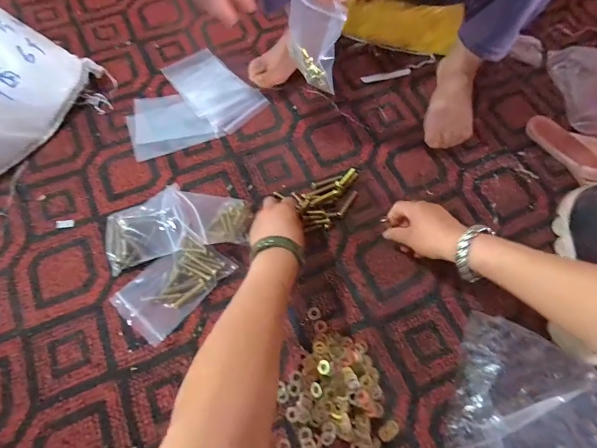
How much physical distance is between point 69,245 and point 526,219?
70.5 centimetres

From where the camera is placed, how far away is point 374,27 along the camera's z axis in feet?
2.059

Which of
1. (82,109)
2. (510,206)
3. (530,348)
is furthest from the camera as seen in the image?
(82,109)

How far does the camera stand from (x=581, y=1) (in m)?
0.700

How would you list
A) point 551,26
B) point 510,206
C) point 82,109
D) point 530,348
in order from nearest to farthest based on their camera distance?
point 530,348, point 510,206, point 82,109, point 551,26

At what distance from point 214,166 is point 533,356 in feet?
1.717

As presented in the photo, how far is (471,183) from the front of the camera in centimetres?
54.0

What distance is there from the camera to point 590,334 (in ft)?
0.855

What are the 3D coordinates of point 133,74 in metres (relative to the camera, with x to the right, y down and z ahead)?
(-0.314, -0.284, 0.622)

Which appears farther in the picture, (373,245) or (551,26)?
(551,26)

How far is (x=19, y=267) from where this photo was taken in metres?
0.472

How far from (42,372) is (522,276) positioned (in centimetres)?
56.7

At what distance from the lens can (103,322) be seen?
447 mm

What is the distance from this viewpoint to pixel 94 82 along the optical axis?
0.601 m

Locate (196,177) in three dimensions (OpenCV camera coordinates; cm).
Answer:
(-16.8, -7.6, 53.6)

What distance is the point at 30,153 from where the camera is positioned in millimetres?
538

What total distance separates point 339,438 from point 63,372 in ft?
1.189

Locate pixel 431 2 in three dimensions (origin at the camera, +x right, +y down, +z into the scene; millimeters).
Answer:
(229, -382, 563)

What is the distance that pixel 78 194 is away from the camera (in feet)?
1.718

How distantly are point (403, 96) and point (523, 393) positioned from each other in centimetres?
50.6

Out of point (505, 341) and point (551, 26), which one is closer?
point (505, 341)

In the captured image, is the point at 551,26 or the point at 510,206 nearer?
the point at 510,206

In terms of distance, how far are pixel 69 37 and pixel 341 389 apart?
824 mm
